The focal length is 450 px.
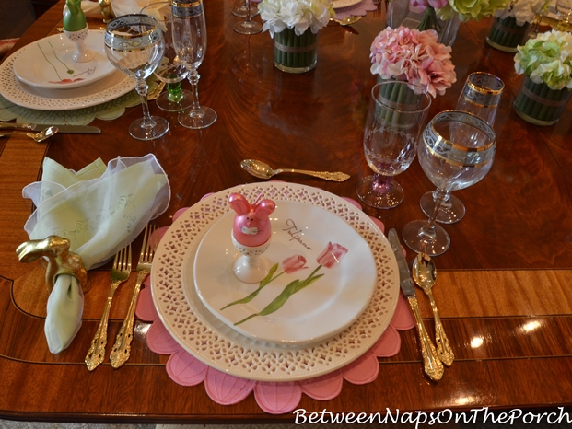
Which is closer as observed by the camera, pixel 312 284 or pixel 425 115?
pixel 312 284

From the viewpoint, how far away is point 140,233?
0.69 meters

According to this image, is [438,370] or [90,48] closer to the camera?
[438,370]

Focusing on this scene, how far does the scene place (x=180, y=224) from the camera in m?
0.67

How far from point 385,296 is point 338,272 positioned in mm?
71

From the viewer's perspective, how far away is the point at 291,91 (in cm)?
101

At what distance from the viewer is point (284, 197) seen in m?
0.73

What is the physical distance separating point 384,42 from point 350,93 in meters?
0.19

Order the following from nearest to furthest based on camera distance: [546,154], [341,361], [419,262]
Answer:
[341,361] < [419,262] < [546,154]

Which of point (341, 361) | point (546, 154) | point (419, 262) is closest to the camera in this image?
point (341, 361)

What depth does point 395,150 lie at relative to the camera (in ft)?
2.55

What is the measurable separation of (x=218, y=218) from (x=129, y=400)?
28 cm

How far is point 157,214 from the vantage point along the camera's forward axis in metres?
0.71

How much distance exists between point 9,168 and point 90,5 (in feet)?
1.94

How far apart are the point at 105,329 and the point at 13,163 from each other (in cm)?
40

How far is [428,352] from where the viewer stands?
56 cm

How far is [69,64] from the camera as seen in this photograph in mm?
989

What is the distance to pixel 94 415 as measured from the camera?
50 cm

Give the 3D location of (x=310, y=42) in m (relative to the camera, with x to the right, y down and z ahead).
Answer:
(0.06, -0.39, 1.01)

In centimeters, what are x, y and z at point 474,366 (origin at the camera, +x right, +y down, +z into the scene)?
(24, 19, 56)

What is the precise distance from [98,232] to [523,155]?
0.78 m

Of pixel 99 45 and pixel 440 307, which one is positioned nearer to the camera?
pixel 440 307

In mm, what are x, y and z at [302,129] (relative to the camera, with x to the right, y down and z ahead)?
(34, -171, 909)
